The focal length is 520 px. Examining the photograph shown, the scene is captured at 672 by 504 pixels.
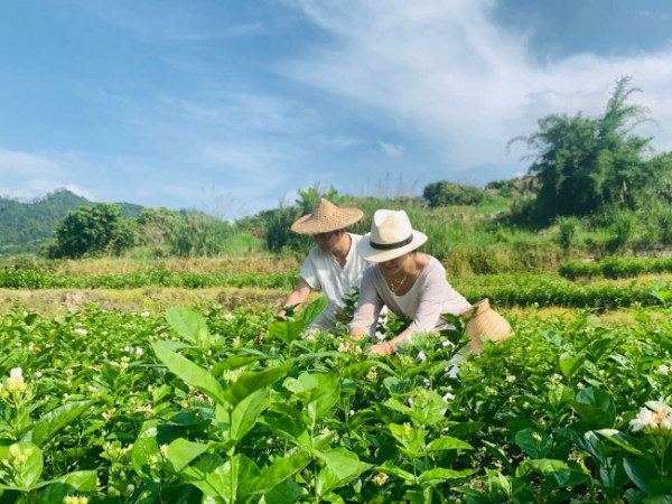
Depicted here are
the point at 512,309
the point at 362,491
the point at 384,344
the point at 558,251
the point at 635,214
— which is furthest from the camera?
the point at 635,214

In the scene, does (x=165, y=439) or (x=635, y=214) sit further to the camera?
(x=635, y=214)

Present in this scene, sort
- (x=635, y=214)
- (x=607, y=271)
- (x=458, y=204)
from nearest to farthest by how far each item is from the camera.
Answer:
(x=607, y=271), (x=635, y=214), (x=458, y=204)

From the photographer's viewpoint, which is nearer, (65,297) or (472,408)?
(472,408)

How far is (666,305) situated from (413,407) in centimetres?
162

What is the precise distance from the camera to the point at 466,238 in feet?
47.6

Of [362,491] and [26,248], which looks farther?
[26,248]

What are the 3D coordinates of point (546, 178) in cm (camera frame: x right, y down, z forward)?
(791, -276, 1962)

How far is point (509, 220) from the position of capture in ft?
63.3

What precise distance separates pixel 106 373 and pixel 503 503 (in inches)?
43.9

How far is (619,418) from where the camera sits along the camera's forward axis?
145cm

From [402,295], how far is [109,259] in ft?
55.3

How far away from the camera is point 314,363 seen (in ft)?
5.57

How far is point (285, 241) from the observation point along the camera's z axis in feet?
54.0

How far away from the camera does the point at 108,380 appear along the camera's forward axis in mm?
1536

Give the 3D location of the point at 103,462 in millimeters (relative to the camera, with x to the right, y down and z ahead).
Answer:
(-568, 514, 1274)

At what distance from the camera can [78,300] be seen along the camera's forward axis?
10.2m

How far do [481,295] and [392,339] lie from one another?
6757 mm

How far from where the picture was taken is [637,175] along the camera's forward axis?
18.2m

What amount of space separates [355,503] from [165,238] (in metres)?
17.9

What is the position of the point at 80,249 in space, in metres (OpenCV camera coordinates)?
(-17.08, -0.19, 34.78)

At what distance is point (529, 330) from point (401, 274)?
2.84ft

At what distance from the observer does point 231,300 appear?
10.1 m
